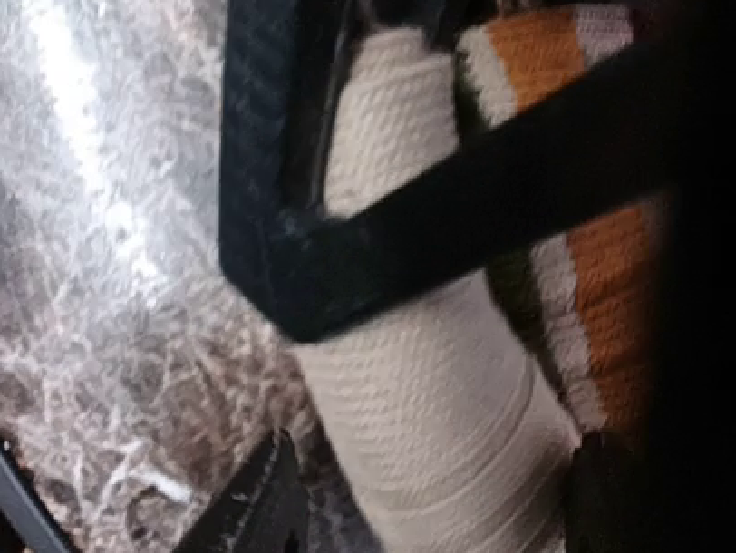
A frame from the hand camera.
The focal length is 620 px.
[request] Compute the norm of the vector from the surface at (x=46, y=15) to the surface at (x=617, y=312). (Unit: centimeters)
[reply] Just about 10.4 cm.
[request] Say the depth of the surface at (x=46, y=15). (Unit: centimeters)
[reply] 8.5 cm or so.
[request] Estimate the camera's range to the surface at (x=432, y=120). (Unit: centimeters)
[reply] 6.4 cm.
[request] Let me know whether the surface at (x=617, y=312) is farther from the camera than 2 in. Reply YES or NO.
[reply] YES
